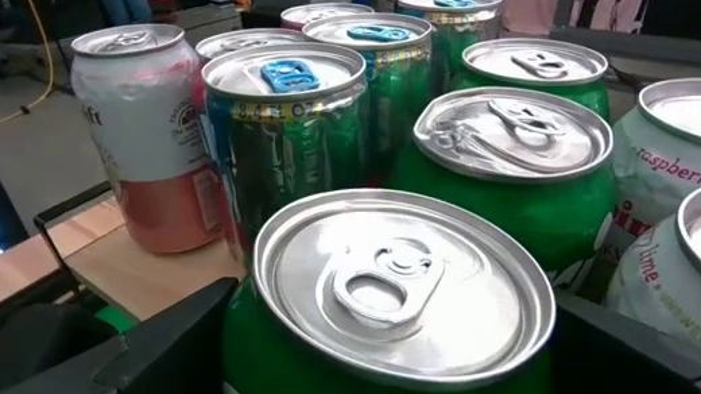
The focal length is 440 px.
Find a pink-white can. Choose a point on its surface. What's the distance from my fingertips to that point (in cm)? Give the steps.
Where the fingertips would meet: pixel (385, 298), depth ≈ 10.9 cm
Pink-white can: pixel (150, 132), depth ≈ 21.9 cm
Forward = object depth - fingertip depth = 21.9 - 10.9 = 11.0 cm
Right of the fingertips ≈ -10.7 cm
Down from the fingertips ≈ -6.4 cm
Straight-line distance = √(forward² + right² + down²) = √(11.0² + (-10.7)² + (-6.4)²) = 16.6 cm
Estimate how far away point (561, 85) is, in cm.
15.8
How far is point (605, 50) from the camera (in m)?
2.301
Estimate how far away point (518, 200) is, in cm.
11.6
